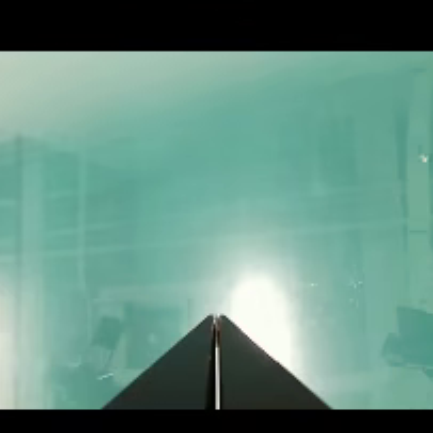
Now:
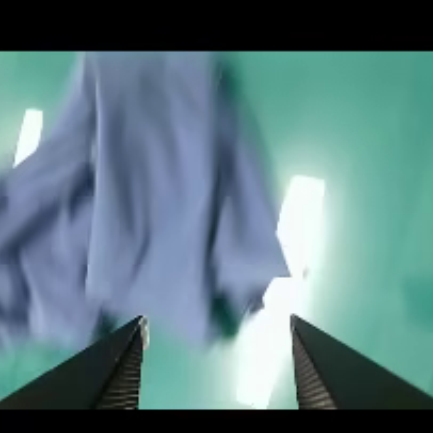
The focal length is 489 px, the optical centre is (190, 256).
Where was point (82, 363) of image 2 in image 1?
on the gripper
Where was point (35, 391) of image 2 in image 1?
on the gripper
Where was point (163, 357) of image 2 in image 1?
out of view
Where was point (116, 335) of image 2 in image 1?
on the gripper
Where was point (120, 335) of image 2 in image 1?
on the gripper
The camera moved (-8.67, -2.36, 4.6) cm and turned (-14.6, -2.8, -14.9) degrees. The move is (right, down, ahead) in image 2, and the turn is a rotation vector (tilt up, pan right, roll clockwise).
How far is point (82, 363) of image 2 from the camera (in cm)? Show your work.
In image 1: it moves with the camera, so can't triangulate
Depth by eye ≈ 12.8 cm
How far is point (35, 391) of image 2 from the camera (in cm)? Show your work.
In image 1: it moves with the camera, so can't triangulate
Depth by eye ≈ 11.3 cm
